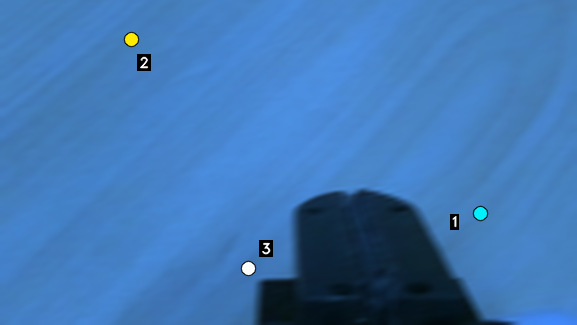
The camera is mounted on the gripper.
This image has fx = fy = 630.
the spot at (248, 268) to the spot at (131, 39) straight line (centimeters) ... 6.3
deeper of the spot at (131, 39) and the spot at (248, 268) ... spot at (131, 39)
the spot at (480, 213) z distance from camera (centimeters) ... 13.7
